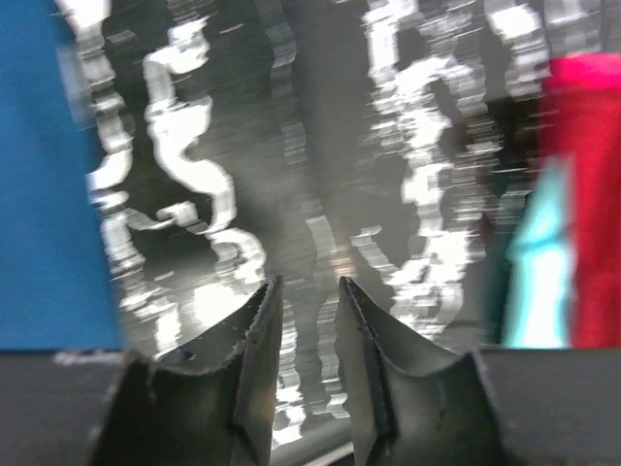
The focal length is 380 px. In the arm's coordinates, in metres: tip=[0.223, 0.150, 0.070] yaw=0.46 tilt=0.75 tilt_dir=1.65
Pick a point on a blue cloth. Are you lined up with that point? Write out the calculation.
Blue cloth: at (539, 254)
Where the gripper would land if lowered straight down: (273, 252)
Gap right in the picture: about 0.194 m
Gap up in the picture: about -0.018 m
Picture right, in the arm's axes = (cos(yaw), sin(yaw)) = (cos(0.46), sin(0.46)) = (0.896, 0.444)
Picture up, in the arm's axes = (-sin(yaw), cos(yaw)) = (-0.444, 0.896)
Move = gap right * picture right + gap up * picture up = 0.194 * (0.896, 0.444) + (-0.018) * (-0.444, 0.896) = (0.182, 0.070) m
Target = tip + move = (0.223, 0.150) + (0.182, 0.070) = (0.405, 0.220) m
Distance to move = sqrt(0.182^2 + 0.070^2) = 0.195 m
Lined up (within 0.02 m)? 0.195 >= 0.02, so no
